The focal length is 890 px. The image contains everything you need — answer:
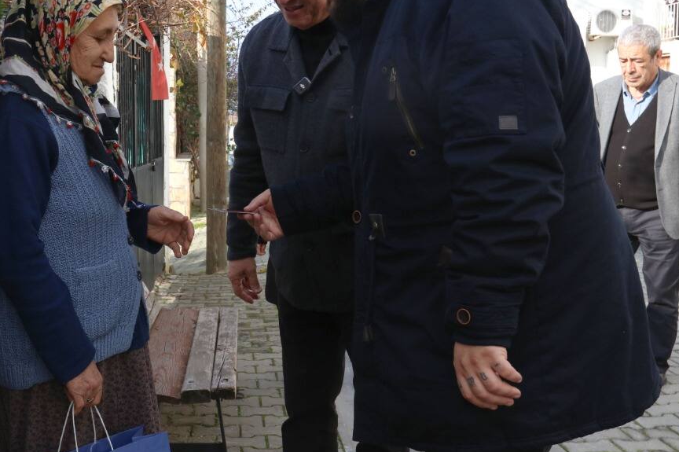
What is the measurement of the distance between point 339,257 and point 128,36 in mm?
5064

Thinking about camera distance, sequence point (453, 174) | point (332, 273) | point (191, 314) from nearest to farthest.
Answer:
point (453, 174) < point (332, 273) < point (191, 314)

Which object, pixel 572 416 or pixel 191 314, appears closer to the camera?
pixel 572 416

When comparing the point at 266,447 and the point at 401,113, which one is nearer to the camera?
the point at 401,113

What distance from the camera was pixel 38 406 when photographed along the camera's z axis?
2273 mm

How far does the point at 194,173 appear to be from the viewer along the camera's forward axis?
1698 cm

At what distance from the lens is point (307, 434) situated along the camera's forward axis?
9.92 feet

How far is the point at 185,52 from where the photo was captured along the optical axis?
12789mm

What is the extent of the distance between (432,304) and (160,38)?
348 inches

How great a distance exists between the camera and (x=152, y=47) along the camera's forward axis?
24.8 feet

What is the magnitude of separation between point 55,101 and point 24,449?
913 millimetres

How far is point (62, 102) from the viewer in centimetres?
231

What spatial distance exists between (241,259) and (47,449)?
1033mm

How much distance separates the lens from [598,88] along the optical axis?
5.47m

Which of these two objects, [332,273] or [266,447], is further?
[266,447]

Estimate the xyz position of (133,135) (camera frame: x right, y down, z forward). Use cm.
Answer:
(-197, -87, 836)

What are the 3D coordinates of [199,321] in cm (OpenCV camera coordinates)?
(-79, 53, 498)

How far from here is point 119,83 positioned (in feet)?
25.4

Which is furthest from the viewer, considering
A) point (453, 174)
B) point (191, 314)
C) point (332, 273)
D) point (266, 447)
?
point (191, 314)

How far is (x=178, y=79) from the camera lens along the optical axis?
14.3 m

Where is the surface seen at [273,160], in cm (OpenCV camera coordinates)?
(-22, -22, 299)

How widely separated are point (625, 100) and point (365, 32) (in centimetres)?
356

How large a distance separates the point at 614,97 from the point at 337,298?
3118 millimetres
